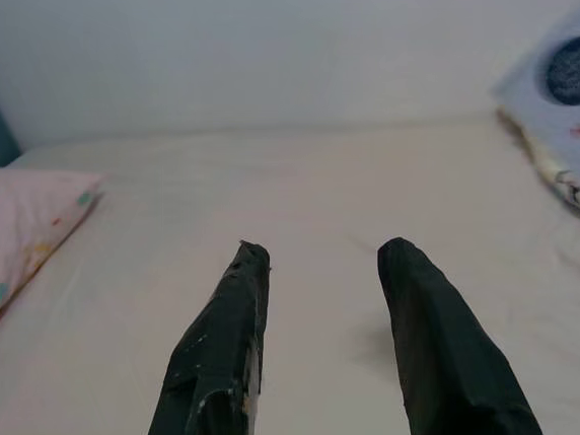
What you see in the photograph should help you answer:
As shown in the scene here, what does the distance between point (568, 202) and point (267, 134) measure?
0.624 m

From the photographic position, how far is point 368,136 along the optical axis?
94.4 cm

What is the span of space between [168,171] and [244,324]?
867 millimetres

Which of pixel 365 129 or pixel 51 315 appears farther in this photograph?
pixel 365 129

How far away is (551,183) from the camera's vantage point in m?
0.727

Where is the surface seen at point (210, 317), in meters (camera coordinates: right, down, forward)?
(-0.014, 0.018, 0.072)

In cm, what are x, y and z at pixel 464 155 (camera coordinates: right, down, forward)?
(35.5, -12.6, 84.5)

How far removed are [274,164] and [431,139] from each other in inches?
13.72

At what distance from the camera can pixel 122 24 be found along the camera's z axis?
2.931ft

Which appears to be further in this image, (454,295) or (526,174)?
(526,174)

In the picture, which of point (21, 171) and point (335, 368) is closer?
point (335, 368)

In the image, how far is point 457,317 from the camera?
73 millimetres

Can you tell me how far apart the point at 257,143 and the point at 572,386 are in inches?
28.57

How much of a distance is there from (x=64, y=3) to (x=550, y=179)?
103.0 cm

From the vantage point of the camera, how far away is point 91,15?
2.904ft

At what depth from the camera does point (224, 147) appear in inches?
37.67

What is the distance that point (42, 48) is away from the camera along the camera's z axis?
933 millimetres

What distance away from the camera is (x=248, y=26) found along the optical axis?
88.3 centimetres

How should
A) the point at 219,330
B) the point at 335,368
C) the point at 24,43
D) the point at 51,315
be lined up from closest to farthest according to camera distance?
the point at 219,330 < the point at 335,368 < the point at 51,315 < the point at 24,43

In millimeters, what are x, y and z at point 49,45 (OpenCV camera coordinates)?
(-549, -393, 927)

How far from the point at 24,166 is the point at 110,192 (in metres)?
0.302

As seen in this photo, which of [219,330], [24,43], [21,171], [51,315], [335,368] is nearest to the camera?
[219,330]

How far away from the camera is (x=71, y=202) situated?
0.769 meters
